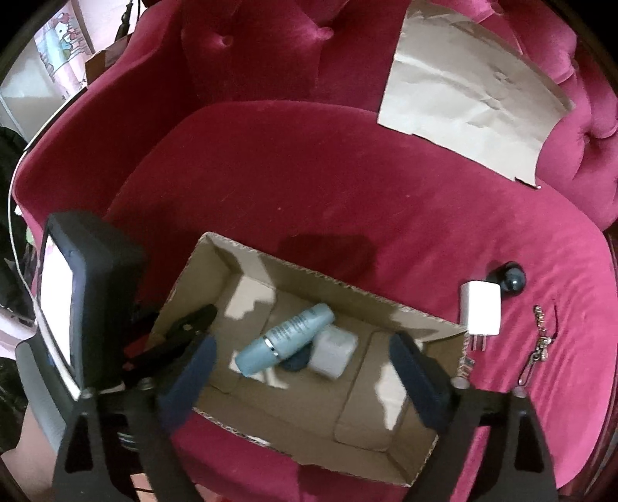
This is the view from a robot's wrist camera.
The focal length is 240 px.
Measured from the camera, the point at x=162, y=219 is 10 in away.
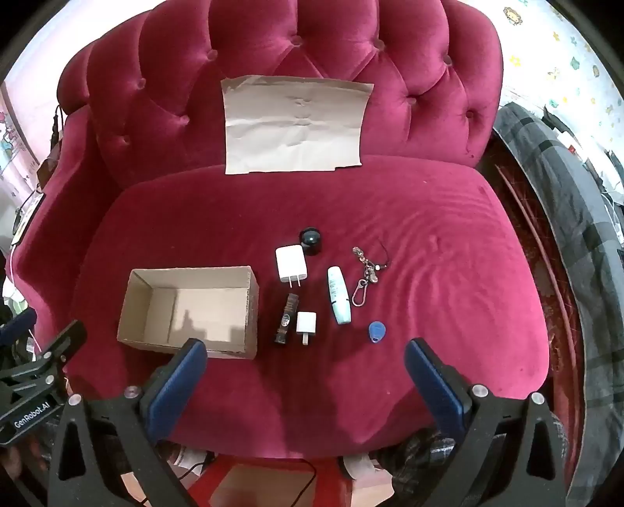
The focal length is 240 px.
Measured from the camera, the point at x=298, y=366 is 13 in away.
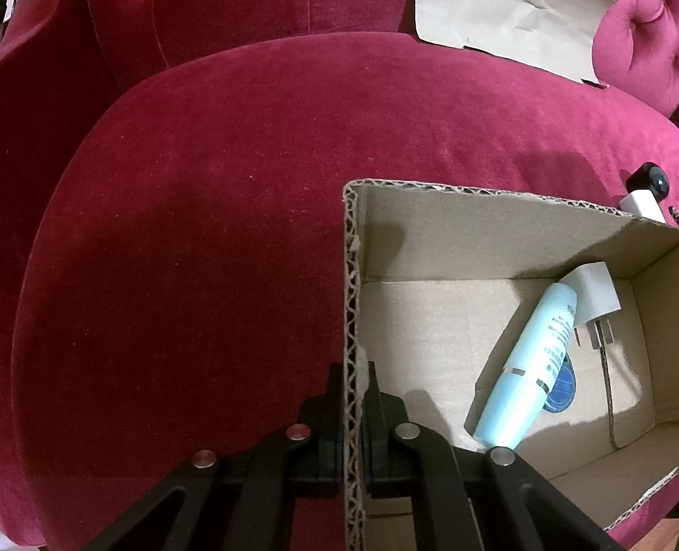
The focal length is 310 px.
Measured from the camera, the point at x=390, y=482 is 2 in away.
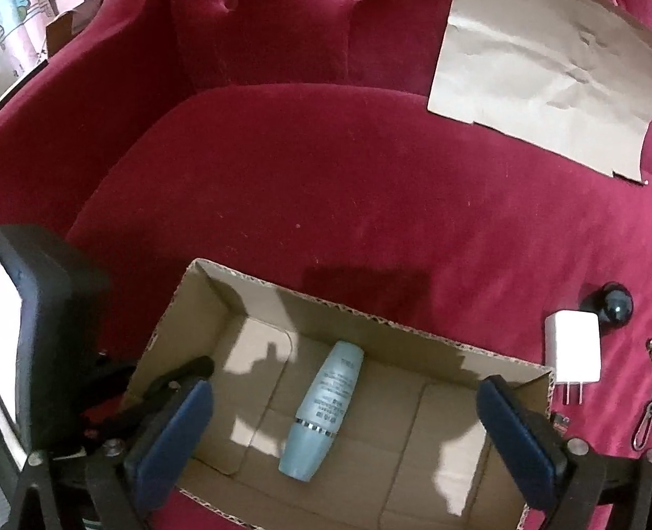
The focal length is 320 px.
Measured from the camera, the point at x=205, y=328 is 8 in away.
